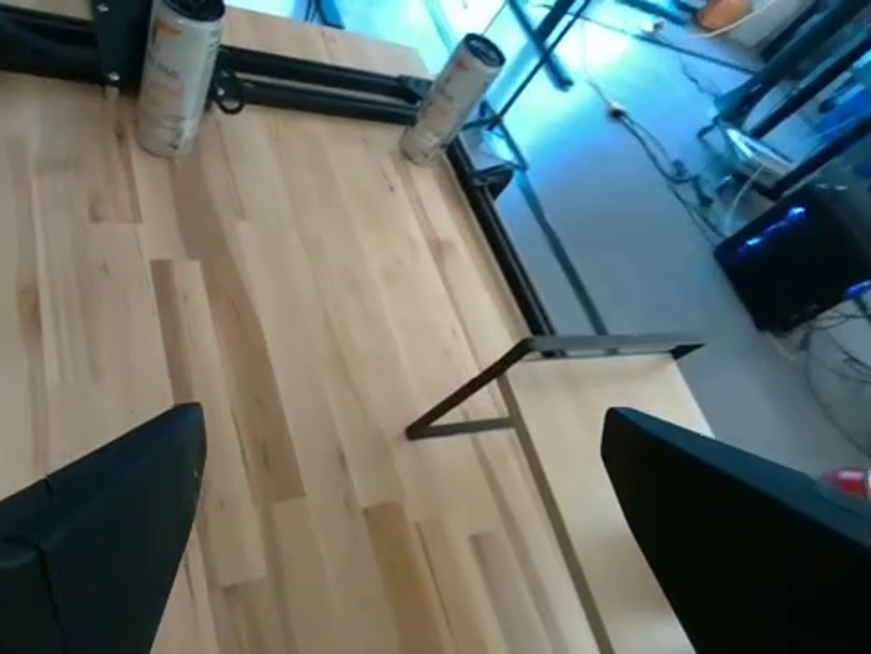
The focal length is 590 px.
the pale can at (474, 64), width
53 mm
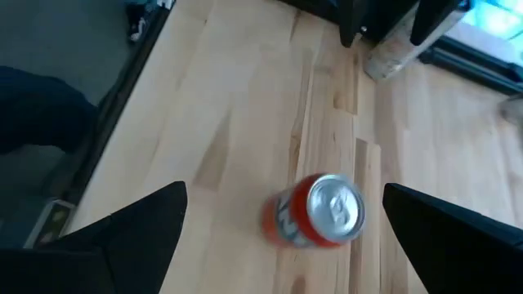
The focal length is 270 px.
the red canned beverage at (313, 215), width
60 mm
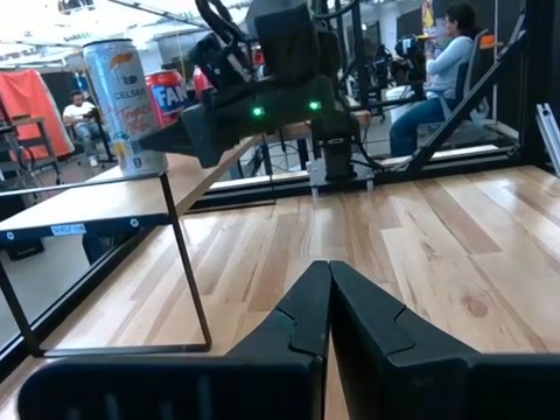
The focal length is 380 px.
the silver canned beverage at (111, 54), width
53 mm
